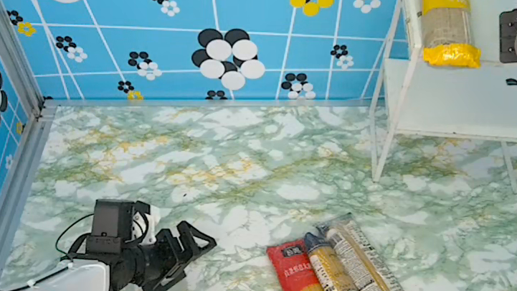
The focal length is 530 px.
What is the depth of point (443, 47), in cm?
79.3
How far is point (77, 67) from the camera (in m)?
1.19
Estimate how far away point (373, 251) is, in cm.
96.1
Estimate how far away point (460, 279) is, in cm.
95.0
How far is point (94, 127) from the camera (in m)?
1.19
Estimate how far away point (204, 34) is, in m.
1.13
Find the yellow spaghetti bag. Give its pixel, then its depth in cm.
(447, 39), 80.0 cm
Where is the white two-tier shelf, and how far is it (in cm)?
(463, 105), 104.3 cm
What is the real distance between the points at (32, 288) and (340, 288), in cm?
52.1
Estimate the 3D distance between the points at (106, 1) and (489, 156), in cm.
86.0
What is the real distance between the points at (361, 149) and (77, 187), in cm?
60.3
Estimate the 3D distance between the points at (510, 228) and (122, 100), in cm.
89.7
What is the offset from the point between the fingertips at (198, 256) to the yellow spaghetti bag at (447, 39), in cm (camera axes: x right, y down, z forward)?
39.0, -35.3, -12.7
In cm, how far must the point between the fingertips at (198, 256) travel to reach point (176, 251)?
10.2
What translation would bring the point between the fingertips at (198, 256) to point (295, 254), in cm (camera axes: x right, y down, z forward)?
17.1, 0.0, 2.0
